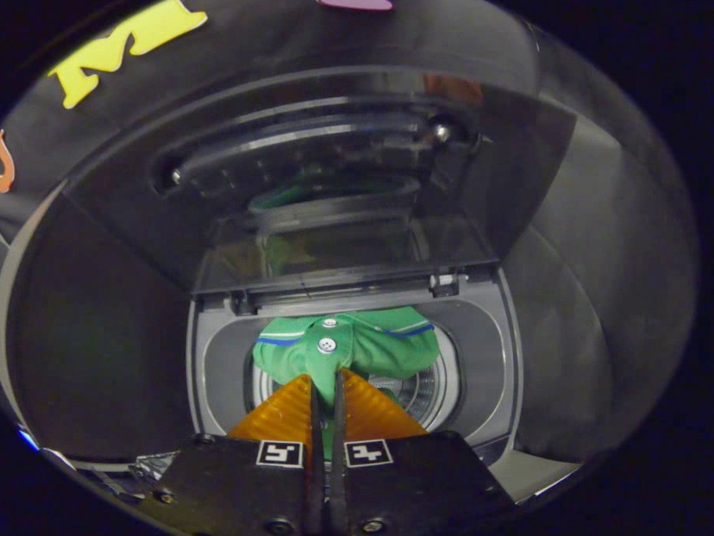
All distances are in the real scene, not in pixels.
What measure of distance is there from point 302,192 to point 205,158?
0.210ft

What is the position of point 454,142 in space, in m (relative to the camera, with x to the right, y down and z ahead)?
(0.059, -0.084, 0.121)

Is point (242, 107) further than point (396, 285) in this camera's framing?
No

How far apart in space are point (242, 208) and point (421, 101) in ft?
0.434

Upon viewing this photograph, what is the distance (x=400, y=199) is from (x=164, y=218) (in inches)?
6.74

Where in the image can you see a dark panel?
(88, 332)

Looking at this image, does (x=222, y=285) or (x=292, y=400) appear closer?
(x=292, y=400)

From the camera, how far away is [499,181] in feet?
0.496

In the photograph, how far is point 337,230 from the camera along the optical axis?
0.615 ft

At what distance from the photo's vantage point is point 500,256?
0.251m

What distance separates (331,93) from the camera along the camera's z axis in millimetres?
91

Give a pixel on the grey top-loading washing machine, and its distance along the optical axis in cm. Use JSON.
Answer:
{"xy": [487, 356], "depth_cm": 25.0}

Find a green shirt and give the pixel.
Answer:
[362,348]

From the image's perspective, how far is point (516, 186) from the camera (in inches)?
6.11

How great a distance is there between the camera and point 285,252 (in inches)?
8.12

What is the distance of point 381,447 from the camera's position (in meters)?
0.059

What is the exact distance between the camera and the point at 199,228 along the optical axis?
0.528ft

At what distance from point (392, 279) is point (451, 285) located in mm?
69

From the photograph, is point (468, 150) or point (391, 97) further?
point (468, 150)

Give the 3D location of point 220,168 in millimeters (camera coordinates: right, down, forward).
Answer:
(-74, -65, 115)

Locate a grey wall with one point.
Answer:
(604, 317)
